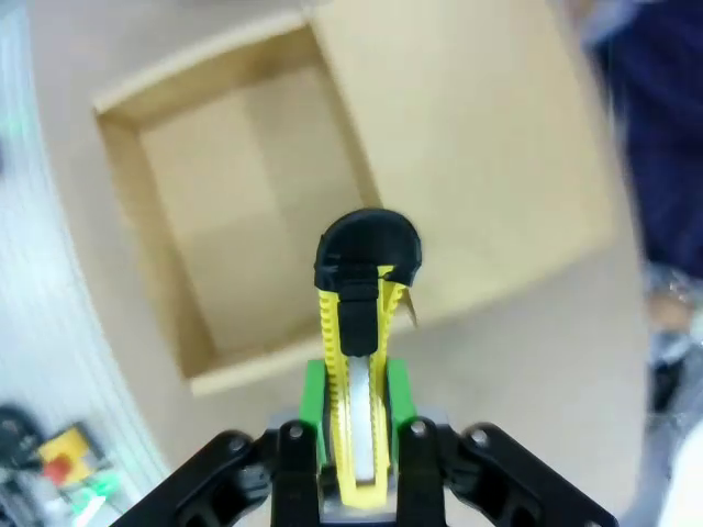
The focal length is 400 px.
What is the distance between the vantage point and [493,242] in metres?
0.283

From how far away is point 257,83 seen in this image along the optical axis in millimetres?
327

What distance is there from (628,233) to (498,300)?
186 millimetres

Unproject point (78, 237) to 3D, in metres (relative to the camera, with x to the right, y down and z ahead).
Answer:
(-0.277, -0.035, 0.335)

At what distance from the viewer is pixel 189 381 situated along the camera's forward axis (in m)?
0.276

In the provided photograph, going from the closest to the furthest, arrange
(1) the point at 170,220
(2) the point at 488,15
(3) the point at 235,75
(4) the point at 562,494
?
(4) the point at 562,494 → (2) the point at 488,15 → (3) the point at 235,75 → (1) the point at 170,220

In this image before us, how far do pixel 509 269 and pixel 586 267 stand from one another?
16.0cm

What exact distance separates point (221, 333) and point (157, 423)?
0.133m

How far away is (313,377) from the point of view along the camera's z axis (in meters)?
0.132

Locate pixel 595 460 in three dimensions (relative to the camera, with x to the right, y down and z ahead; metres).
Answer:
(0.328, 0.254, 0.424)

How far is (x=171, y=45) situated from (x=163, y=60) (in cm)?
1.8

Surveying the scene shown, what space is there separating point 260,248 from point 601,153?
1.212ft

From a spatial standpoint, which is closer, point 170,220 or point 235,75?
point 235,75

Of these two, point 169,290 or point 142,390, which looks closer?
point 169,290

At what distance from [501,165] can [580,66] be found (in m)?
0.214

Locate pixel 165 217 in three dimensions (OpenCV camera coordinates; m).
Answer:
(-0.171, -0.050, 0.335)

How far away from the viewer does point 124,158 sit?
0.913ft

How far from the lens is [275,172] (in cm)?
34.1

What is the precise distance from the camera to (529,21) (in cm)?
25.9

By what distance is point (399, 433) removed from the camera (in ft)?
0.341

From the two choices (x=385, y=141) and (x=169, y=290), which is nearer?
(x=385, y=141)

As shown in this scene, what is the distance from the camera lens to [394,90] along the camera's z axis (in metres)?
0.258

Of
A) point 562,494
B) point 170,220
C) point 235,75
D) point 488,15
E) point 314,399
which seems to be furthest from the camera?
point 170,220
